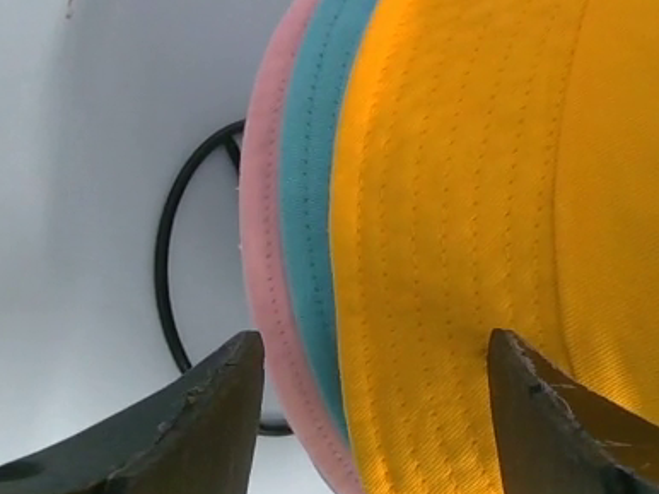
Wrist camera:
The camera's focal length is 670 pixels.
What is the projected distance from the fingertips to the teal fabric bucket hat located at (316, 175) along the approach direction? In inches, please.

That'd be 1.2 inches.

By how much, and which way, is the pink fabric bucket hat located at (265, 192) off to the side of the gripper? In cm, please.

Roughly 2.5 centimetres to the left.

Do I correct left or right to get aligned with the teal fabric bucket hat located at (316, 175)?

Left for the teal fabric bucket hat located at (316, 175).

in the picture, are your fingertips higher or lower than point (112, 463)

In the picture, the fingertips appear higher than point (112, 463).

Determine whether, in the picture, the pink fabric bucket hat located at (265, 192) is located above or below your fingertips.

The pink fabric bucket hat located at (265, 192) appears above the fingertips in the picture.

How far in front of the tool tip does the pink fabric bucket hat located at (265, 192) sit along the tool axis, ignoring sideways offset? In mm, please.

33 millimetres or so.

